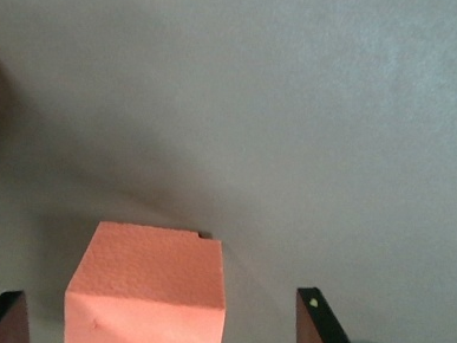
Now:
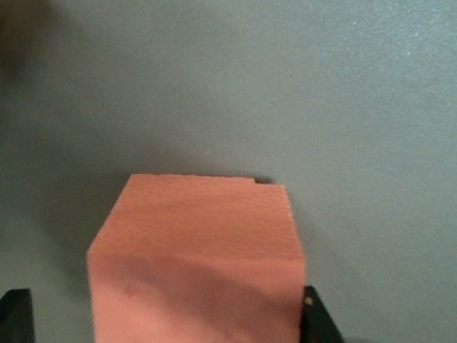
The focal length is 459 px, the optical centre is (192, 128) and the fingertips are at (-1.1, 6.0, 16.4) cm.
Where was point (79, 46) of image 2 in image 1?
[39, 123]
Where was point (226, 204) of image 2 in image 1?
[173, 255]
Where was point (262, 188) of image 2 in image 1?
[203, 242]
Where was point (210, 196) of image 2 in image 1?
[162, 248]
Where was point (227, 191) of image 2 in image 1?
[175, 243]
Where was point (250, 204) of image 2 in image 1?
[192, 256]
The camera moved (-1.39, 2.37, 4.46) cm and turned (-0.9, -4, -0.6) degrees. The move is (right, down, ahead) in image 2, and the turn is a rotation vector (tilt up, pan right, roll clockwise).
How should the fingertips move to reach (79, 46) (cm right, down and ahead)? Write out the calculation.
Match in image 1: (39, 123)
Lens distortion: small
Corrected for the turn = (39, 123) rotated by (0.9, 4, 0.6) degrees = (74, 115)
Shift in y = 115 − 46 = 69 px
Pixels from centre = 115 − 128 = -13 px
Depth = (focal length × move down − pixels from centre × move ahead) ÷ shift = (459 × 2.37 − (-13) × 4.46) ÷ 69 = (1087.83 − (-57.98)) ÷ 69 = 1145.81 ÷ 69 = 16.6 cm
Right of the camera = (x − centre x) × depth ÷ focal length = (79 − 192) × 16.6 ÷ 459 = -4.1 cm
Down from the camera = (y − centre y) × depth ÷ focal length = (46 − 128) × 16.6 ÷ 459 = -3.0 cm
Offset = (right, down, depth) − fingertips = (-4.1, -3.0, 16.6) − (-1.1, 6.0, 16.4) = (-3.0, -9.0, 0.2) cm
Between the fingers? no
